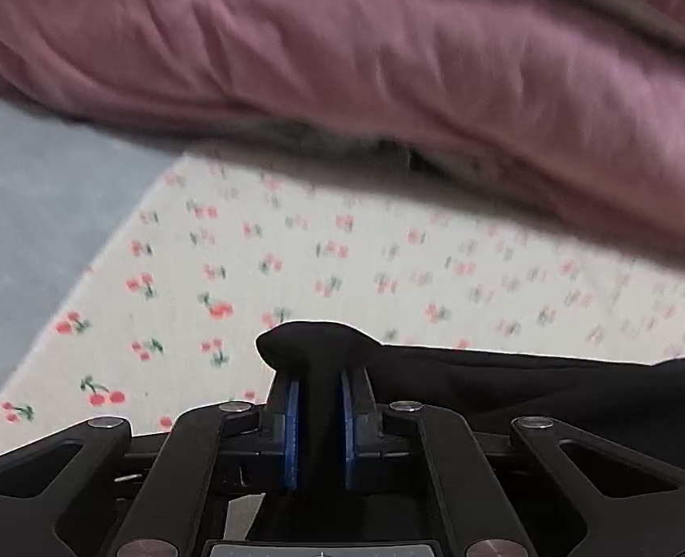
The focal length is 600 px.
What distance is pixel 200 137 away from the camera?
0.42 meters

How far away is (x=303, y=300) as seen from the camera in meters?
0.30

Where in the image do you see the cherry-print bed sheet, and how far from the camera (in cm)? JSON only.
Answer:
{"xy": [324, 251], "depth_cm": 33.9}

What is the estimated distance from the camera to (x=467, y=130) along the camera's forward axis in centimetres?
41.4

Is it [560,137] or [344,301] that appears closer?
[344,301]

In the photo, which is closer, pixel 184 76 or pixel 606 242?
pixel 184 76

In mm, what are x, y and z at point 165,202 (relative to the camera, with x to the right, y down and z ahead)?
(-105, -44, 341)

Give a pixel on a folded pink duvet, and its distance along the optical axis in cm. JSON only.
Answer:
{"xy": [404, 27], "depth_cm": 37.3}

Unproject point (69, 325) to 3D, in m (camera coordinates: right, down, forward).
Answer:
(-0.118, 0.022, 0.238)

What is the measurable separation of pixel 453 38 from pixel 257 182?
0.17m

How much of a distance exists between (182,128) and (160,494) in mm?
379

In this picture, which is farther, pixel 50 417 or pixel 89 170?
pixel 89 170

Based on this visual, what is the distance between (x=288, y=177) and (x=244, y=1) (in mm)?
127

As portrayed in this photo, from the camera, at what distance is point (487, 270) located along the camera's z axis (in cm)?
36.3

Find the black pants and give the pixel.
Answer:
(684, 419)

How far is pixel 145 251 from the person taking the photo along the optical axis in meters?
0.30

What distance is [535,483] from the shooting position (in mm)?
83

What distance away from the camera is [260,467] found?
95mm

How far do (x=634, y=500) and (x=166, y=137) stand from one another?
406 millimetres

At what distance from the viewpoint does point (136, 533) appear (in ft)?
0.21
